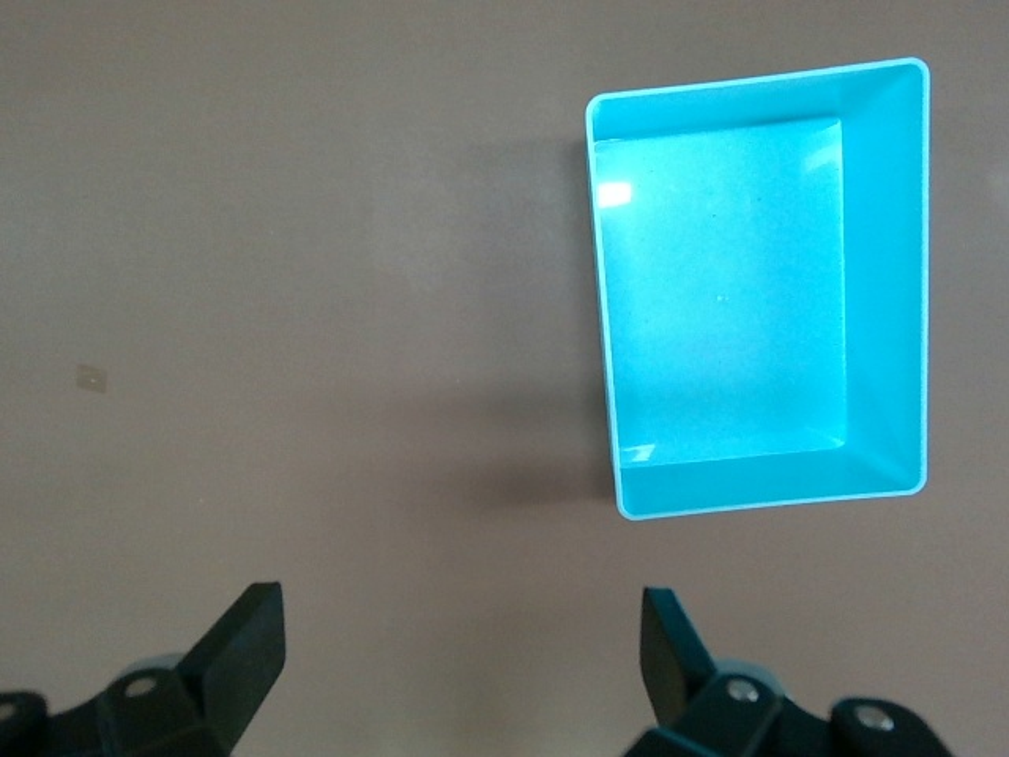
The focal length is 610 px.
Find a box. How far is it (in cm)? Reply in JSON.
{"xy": [883, 284], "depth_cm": 49.5}
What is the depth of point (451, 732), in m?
0.626
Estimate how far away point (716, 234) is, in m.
0.542
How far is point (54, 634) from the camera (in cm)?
62.0
